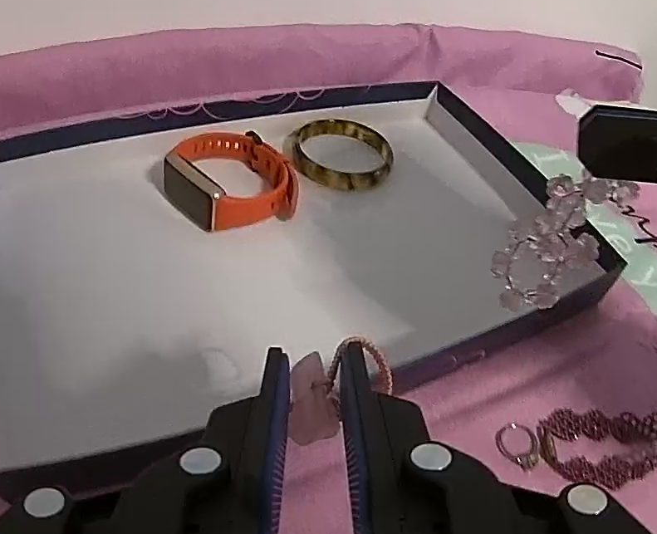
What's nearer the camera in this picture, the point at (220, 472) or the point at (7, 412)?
the point at (220, 472)
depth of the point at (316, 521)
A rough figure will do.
16 centimetres
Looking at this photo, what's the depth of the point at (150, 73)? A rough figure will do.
31 centimetres
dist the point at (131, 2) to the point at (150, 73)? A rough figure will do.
5 centimetres
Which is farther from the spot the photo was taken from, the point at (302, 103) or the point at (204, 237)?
the point at (302, 103)
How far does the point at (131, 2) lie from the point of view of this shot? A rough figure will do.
29 centimetres
